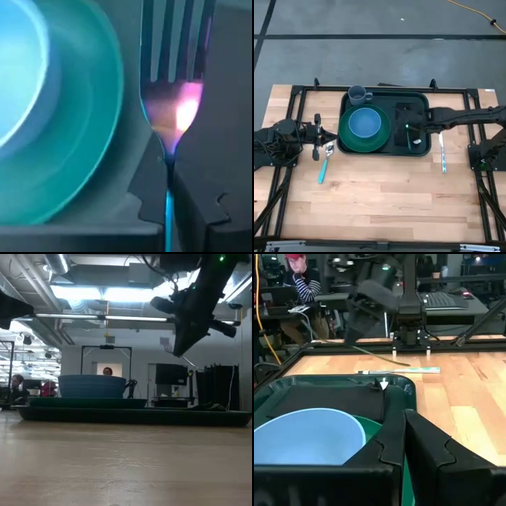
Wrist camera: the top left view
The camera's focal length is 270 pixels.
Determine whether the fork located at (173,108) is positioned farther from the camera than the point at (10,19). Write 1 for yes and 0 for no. 0
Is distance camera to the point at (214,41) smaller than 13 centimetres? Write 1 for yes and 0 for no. 0
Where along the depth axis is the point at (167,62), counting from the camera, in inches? I'd estimate 3.8 inches.
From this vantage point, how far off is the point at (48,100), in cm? That's 20.7 centimetres.
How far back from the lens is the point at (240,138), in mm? It's 220 millimetres away.
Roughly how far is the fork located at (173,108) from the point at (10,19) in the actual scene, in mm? Around 209 millimetres, point to point.
